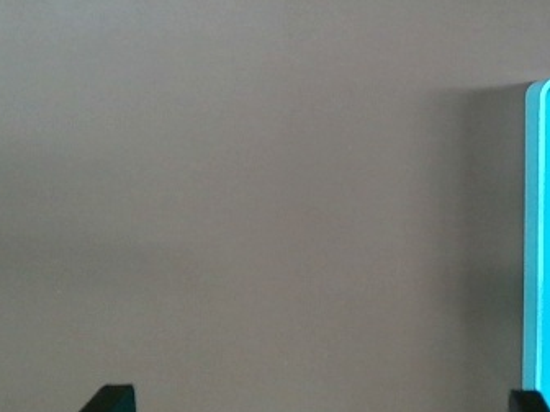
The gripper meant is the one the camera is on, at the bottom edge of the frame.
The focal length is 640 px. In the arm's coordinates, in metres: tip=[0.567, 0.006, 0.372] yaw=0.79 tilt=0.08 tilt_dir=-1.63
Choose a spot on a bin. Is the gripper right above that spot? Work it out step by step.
Bin: pixel (534, 252)
Spot straight below the gripper: (381, 166)
Error right in the image ≈ 0.115 m
Error up in the image ≈ -0.054 m
Image right, in the arm's axes = (cos(yaw), sin(yaw)) = (cos(0.79), sin(0.79)) = (0.704, 0.710)
Image up, in the arm's axes = (-sin(yaw), cos(yaw)) = (-0.710, 0.704)
Move = error right × image right + error up × image up = 0.115 × (0.704, 0.710) + (-0.054) × (-0.710, 0.704) = (0.119, 0.044) m
New position = tip + move = (0.567, 0.006) + (0.119, 0.044) = (0.686, 0.050) m
Distance to move = √(0.119² + 0.044²) = 0.127 m
Lined up (within 0.02 m)? 0.127 ≥ 0.02, so no
